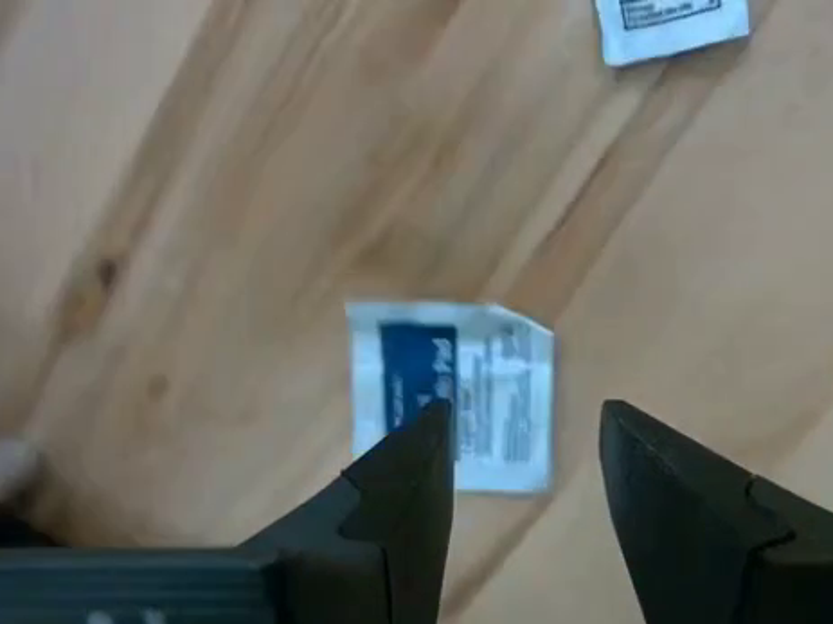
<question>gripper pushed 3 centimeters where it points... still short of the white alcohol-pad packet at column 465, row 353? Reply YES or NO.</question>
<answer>YES</answer>
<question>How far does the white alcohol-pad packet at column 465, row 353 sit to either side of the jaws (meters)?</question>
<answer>Best guess: 0.014 meters left.</answer>
